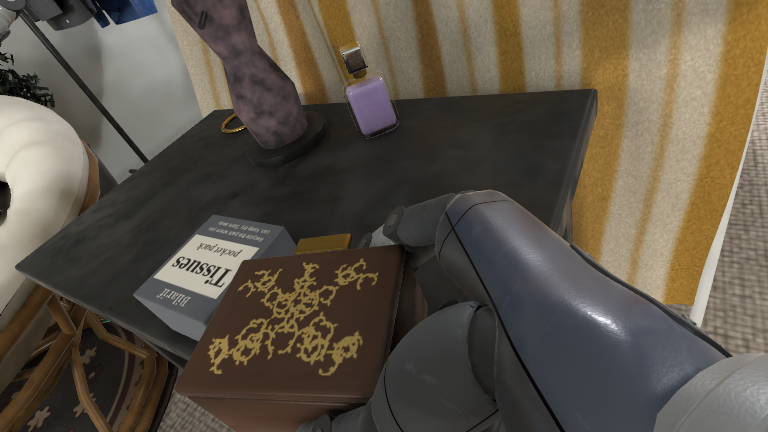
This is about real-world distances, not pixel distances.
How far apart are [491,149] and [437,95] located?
0.21 m

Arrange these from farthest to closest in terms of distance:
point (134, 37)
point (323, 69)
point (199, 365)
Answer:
point (134, 37) → point (323, 69) → point (199, 365)

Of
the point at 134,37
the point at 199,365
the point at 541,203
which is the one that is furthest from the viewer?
the point at 134,37

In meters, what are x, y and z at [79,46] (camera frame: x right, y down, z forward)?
(-1.377, -0.766, 1.833)

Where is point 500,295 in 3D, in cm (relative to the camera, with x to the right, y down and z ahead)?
(2.7, 1.9, 9.5)

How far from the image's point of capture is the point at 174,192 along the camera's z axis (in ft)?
1.57

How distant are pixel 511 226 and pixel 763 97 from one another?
1.50 meters

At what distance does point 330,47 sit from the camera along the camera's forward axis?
558 millimetres

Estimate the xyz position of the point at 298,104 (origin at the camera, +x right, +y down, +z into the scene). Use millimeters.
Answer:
(-94, -122, 444)

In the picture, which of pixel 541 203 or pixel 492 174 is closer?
pixel 541 203

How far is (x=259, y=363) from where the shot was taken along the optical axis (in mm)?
159

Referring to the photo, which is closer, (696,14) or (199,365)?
(199,365)

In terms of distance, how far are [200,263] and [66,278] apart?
0.24 metres

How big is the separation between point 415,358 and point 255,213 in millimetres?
317

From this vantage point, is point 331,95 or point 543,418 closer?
point 543,418

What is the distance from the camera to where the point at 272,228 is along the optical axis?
28.0 cm

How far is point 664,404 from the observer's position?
6.3 centimetres

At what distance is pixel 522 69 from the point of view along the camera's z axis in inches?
17.90

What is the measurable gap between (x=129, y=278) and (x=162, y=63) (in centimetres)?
218.3

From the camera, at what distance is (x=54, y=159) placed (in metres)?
0.75

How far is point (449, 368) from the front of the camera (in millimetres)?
94

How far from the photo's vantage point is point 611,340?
7.1 centimetres

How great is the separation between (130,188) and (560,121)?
1.693ft
